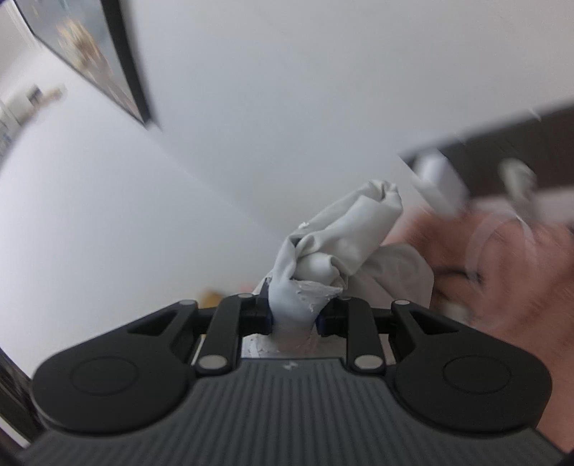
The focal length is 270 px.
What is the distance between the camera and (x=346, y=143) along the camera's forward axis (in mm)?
317

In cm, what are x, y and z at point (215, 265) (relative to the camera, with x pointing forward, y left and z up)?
(113.8, 33.7, -18.8)

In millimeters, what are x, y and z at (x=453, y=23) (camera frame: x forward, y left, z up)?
(110, -106, 130)

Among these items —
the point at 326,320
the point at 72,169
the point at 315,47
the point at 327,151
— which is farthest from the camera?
the point at 72,169

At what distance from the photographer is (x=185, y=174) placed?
1091mm

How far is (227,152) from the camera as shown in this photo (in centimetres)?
60.9

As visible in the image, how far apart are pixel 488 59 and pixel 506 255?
0.180 m

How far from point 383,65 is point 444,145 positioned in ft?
0.309

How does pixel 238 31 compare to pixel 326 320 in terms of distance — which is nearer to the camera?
pixel 326 320

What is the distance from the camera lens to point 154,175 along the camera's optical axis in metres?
1.046

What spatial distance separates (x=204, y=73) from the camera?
0.344 metres

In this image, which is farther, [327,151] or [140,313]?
[140,313]

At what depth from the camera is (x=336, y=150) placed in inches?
13.51

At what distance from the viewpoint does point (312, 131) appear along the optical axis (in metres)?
0.336

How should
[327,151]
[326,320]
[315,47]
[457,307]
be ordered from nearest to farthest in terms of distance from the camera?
[326,320] < [315,47] < [457,307] < [327,151]

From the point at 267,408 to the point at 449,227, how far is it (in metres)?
0.291

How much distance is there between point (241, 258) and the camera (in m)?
1.174

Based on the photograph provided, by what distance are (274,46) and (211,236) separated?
39.05 inches

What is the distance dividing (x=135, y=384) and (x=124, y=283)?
1228 millimetres

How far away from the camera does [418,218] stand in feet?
0.980

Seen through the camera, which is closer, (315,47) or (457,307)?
(315,47)

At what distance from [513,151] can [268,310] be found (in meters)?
0.222

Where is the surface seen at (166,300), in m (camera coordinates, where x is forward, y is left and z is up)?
(1.070, 0.564, -0.353)
